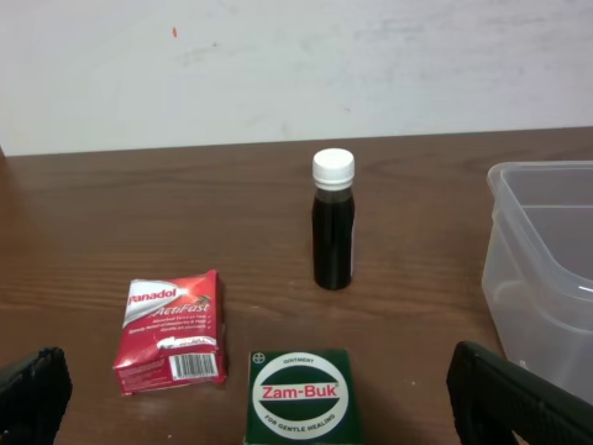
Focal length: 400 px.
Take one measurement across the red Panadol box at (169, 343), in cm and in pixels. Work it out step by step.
True size ~ 8.2 cm
Edges: (161, 280), (175, 386)
Apparent size = sqrt((175 - 161)**2 + (386 - 280)**2) = 107 px
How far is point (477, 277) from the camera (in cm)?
33.1
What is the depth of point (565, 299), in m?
0.19
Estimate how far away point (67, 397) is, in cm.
9.6
